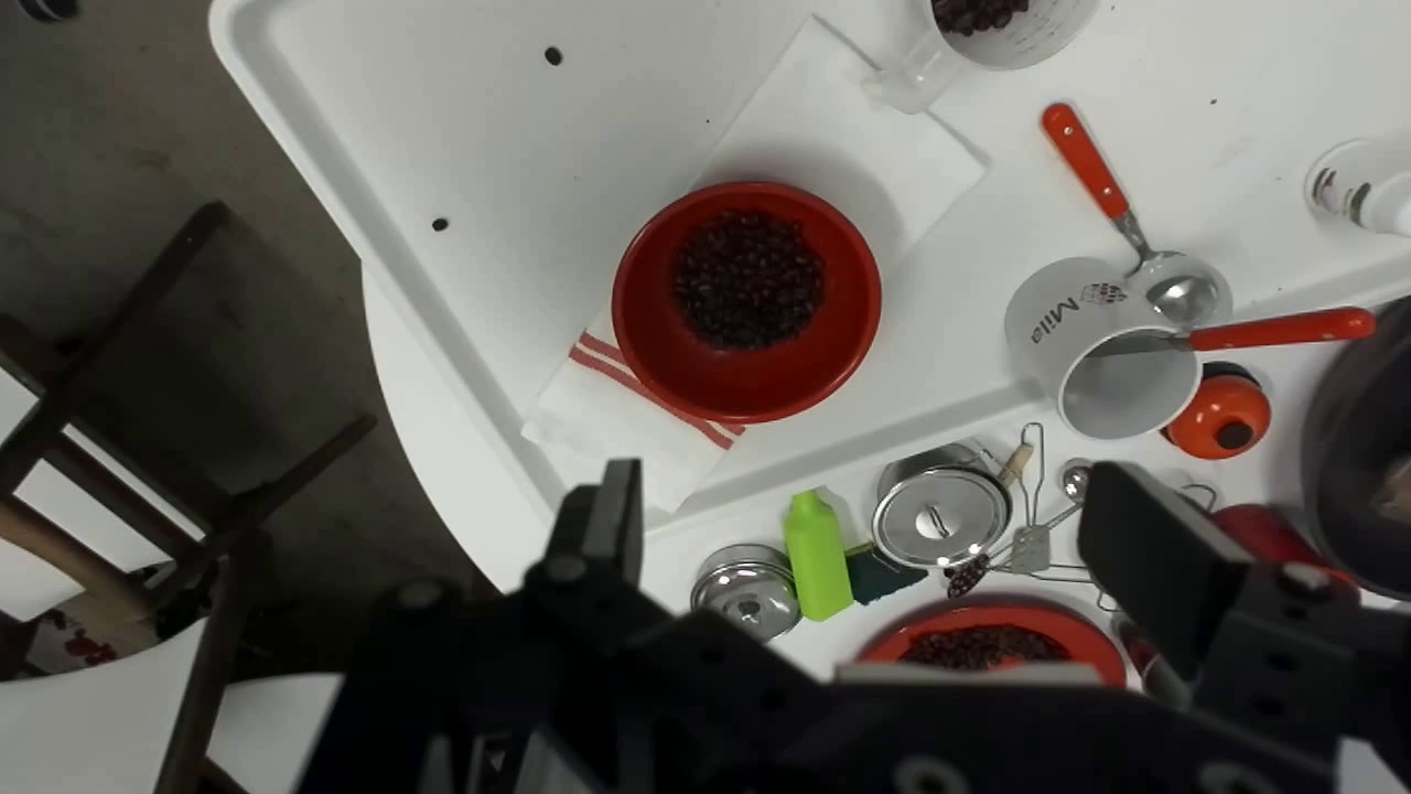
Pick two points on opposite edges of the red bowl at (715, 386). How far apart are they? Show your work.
Actual size ≈ 16.0 cm
Edges: (612, 303), (880, 303)
Apparent size = 880 - 612 = 268 px
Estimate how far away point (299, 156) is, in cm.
48.2
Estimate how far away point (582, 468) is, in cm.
62.3
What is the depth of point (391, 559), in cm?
159.6
